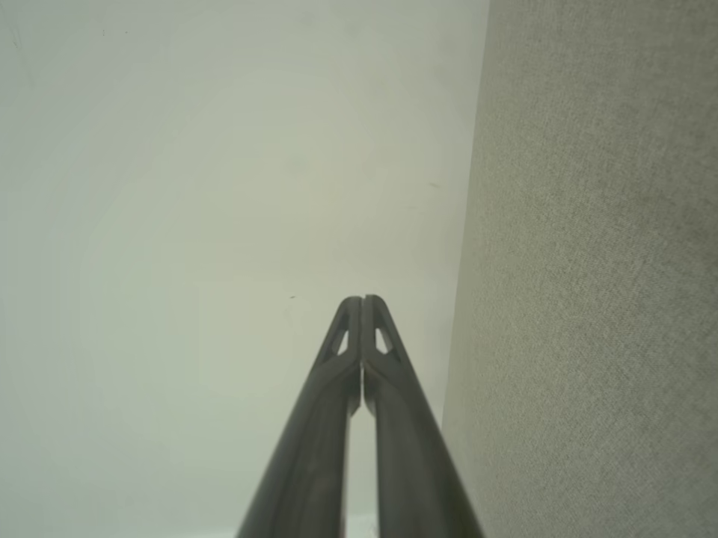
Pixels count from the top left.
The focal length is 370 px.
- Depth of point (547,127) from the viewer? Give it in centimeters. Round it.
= 22
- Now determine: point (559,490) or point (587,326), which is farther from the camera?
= point (559,490)
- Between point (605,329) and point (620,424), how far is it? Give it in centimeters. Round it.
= 5
